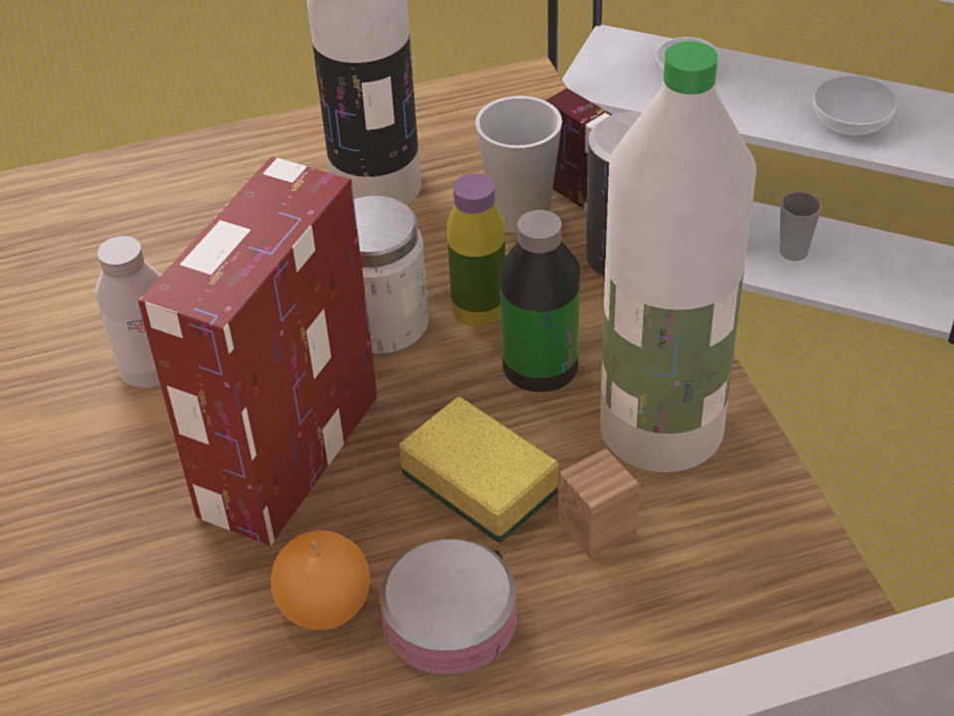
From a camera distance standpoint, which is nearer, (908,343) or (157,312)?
(157,312)

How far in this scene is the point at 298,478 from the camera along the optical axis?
3.309 ft

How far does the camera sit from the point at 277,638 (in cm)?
94.8

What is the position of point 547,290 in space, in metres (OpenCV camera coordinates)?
(0.048, -0.046, 1.023)

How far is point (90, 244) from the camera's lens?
1.226 m

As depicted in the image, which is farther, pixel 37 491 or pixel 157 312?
pixel 37 491

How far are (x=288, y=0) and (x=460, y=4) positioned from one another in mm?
368

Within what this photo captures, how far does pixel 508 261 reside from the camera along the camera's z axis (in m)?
1.035

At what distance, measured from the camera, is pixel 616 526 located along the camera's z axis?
976mm

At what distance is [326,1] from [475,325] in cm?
26.6

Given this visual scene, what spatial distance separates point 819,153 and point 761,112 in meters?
0.123

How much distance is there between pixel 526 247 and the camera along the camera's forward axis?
3.325 ft

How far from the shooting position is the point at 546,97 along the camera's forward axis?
4.421 ft

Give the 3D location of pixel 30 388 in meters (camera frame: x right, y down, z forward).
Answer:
(-0.333, 0.023, 1.112)

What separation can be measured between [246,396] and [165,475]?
173 millimetres

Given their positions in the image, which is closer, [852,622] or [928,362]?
[852,622]

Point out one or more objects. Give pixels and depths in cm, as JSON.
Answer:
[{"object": "block", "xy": [598, 502], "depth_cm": 94.9}, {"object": "jar", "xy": [392, 272], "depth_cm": 106.4}]

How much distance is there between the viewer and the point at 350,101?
1.160m
